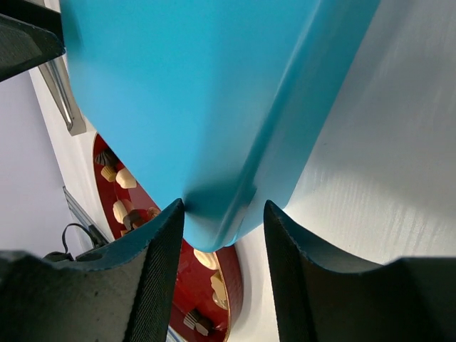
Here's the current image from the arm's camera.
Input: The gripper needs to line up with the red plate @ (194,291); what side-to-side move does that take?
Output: 4 centimeters to the left
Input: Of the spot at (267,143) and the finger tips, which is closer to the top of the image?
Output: the spot at (267,143)
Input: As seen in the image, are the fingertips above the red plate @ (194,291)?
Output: yes
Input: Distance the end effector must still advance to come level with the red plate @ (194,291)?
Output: approximately 3 centimeters
